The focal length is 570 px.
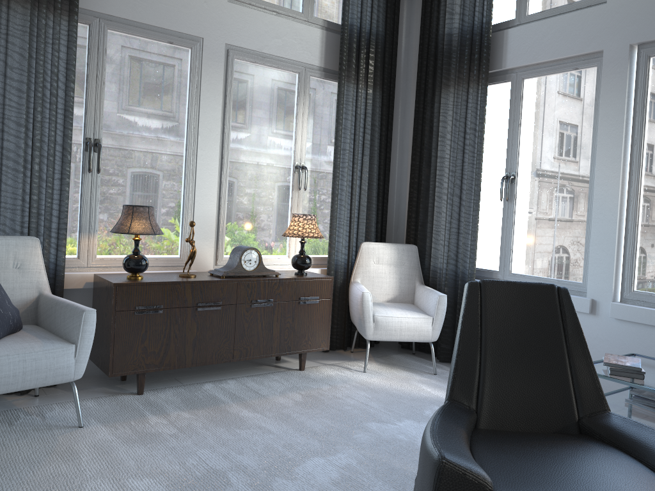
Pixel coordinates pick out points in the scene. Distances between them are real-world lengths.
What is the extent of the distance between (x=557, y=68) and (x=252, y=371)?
2733mm

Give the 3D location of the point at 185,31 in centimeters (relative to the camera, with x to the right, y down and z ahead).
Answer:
(-88, -119, 352)

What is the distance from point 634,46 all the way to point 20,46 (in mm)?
3349

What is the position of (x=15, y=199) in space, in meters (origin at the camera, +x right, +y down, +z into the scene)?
(-1.58, -0.12, 2.88)

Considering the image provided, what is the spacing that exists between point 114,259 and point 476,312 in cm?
222

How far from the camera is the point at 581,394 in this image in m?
1.92

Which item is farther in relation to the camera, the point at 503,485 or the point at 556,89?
the point at 556,89

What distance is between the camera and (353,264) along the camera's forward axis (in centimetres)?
432

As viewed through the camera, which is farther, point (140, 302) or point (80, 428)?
point (140, 302)

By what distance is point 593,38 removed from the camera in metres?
3.40

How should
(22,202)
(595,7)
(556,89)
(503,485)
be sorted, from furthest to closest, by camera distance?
(556,89) → (595,7) → (22,202) → (503,485)

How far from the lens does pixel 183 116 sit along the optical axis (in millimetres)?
3567

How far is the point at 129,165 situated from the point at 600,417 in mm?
2759

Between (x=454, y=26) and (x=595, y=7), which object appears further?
(x=454, y=26)

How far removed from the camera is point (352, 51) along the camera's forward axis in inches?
163

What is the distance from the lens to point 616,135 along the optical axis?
3276mm

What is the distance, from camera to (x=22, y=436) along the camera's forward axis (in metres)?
2.40

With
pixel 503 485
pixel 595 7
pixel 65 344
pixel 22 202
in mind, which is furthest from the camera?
pixel 595 7

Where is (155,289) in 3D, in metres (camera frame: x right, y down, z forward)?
(-0.91, 0.35, 2.99)

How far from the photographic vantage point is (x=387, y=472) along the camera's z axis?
89.2 inches

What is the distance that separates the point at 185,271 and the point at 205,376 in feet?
2.15

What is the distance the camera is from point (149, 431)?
2.53m

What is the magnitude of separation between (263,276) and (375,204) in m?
1.21
